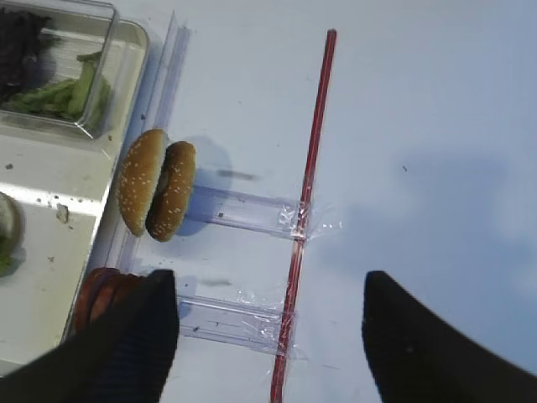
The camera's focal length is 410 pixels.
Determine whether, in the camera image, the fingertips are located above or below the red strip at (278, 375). Above
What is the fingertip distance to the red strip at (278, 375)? Approximately 0.295 m
